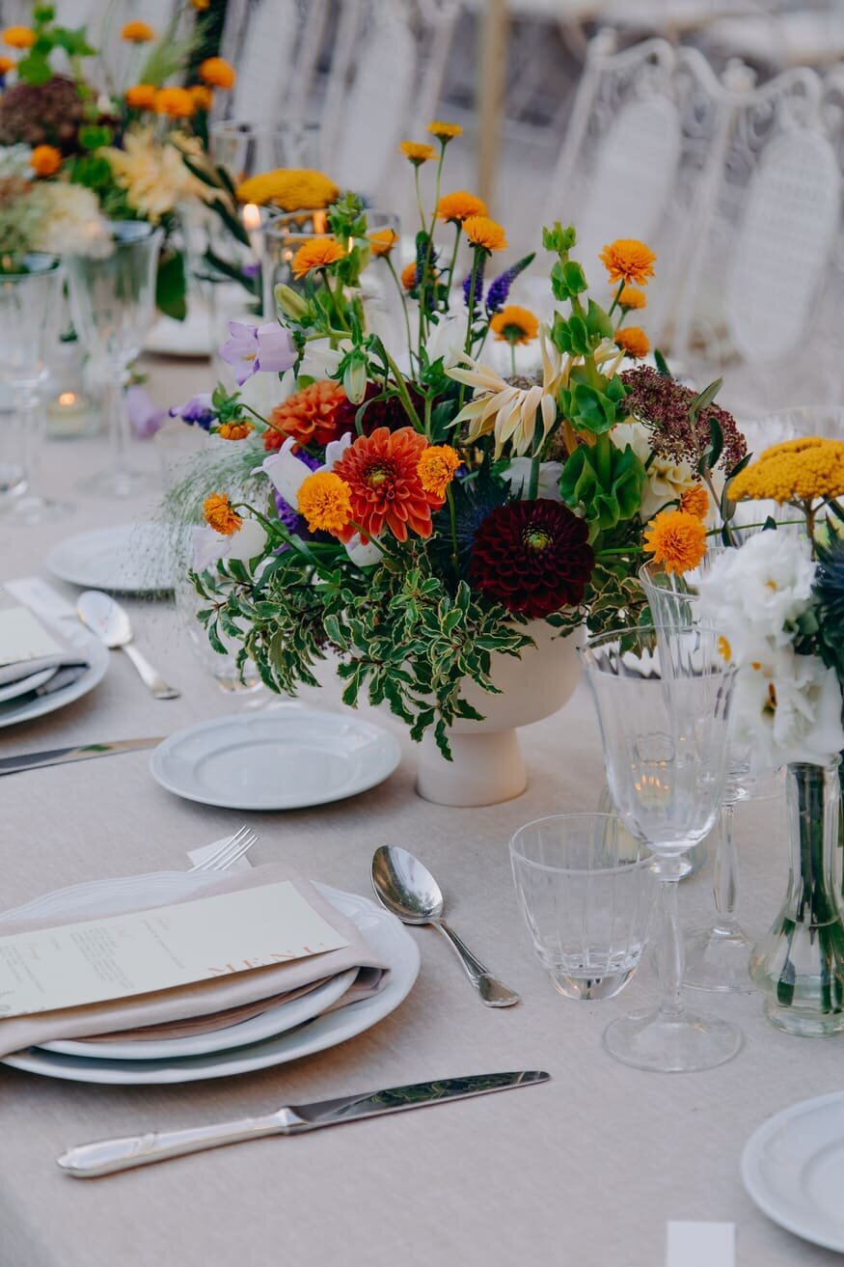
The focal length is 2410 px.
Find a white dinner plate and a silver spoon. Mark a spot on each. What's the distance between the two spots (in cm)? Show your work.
White dinner plate: pixel (274, 759), depth ≈ 146.9 cm
Silver spoon: pixel (427, 909), depth ≈ 129.1 cm
Offset in the image plane ≈ 11.7 cm
Depth offset = 146.9 − 129.1 = 17.8 cm
Total distance = √(offset in the image plane² + depth offset²) = √(11.7² + 17.8²) = 21.3 cm
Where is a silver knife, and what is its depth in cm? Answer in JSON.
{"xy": [282, 1122], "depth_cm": 111.7}
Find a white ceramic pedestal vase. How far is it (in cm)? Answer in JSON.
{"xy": [502, 715], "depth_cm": 136.7}
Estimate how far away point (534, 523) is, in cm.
126.4
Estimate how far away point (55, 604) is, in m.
1.732
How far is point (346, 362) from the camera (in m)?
1.281
